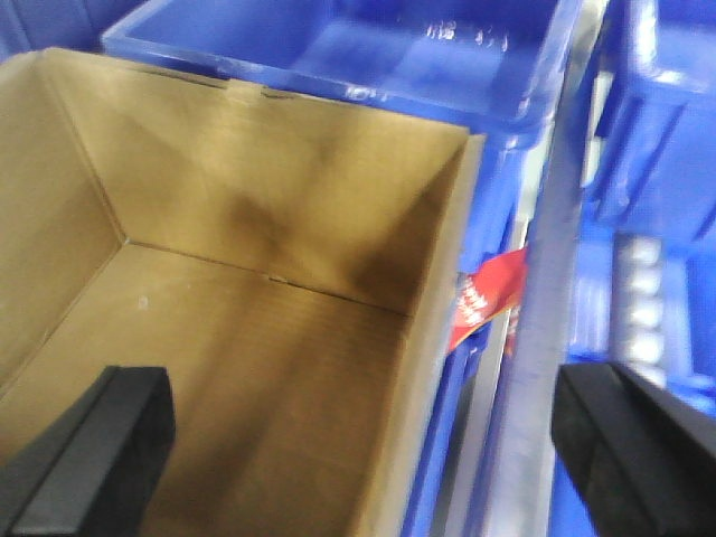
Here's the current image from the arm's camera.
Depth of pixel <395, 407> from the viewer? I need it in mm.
223

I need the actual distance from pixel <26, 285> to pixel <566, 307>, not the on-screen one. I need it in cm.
43.0

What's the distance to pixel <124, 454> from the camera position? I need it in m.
0.092

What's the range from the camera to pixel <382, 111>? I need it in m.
0.369

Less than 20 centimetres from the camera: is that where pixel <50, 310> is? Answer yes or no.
no

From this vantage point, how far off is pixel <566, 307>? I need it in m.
0.445

